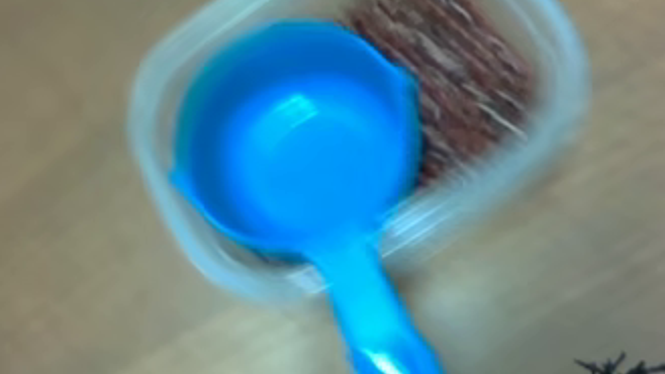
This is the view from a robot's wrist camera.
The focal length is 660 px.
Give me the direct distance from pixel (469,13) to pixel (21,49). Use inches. 9.5 in
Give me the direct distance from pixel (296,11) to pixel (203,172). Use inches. 3.1 in
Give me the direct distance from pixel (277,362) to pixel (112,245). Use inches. 3.9 in
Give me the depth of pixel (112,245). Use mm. 316 mm
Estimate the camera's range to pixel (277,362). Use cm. 29.4 cm
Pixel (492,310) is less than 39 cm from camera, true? yes
